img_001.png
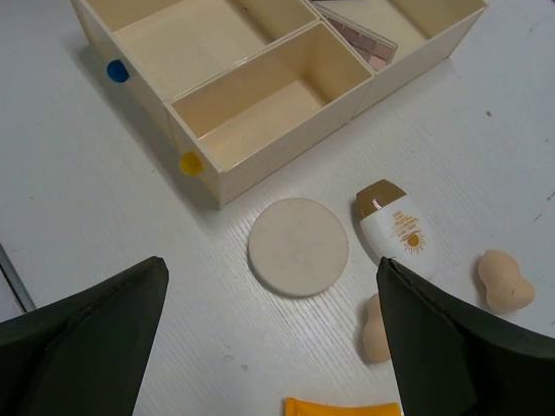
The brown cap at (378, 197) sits 36.2 cm from the camera.
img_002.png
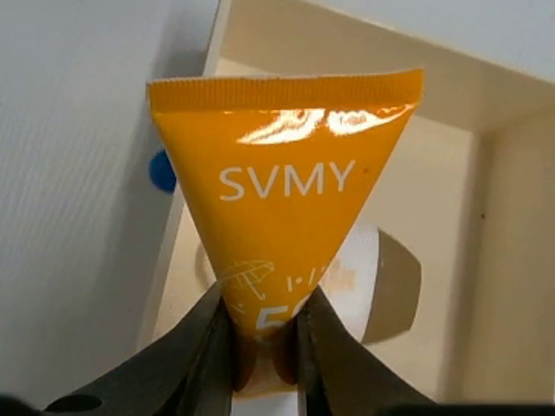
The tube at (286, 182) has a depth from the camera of 9.4 cm.
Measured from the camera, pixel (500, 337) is 27.5 cm away.
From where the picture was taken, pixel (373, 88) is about 9.3 cm away.
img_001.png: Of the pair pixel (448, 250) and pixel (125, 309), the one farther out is pixel (448, 250).
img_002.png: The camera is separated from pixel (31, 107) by 27.7 cm.
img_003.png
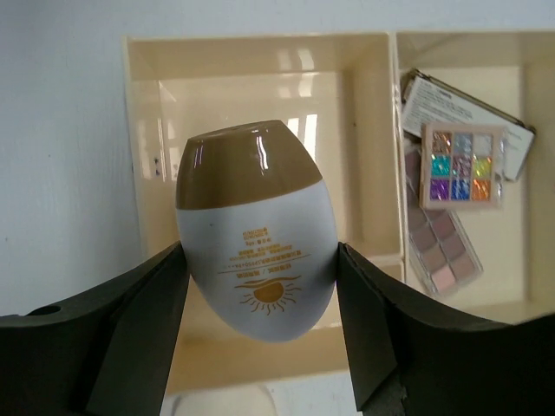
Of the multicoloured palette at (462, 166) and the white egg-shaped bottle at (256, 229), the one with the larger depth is the multicoloured palette.
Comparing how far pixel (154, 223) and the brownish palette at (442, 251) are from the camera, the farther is the brownish palette at (442, 251).
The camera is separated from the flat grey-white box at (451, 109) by 28.3 cm.
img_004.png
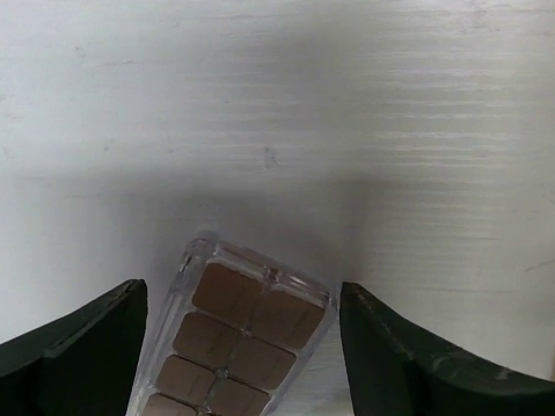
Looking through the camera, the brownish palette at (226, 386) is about 15.4 cm away.
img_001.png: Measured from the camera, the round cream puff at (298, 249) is 34.6 cm away.
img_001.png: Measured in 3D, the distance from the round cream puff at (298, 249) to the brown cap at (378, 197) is 8.8 cm.
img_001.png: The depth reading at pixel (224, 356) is 31.4 cm.
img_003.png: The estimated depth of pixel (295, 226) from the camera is 11.0 cm.
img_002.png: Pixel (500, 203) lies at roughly 30.5 cm from the camera.
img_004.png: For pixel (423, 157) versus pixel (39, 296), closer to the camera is pixel (423, 157).
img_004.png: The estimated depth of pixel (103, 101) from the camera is 12.9 cm.
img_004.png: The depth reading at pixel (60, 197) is 14.3 cm.
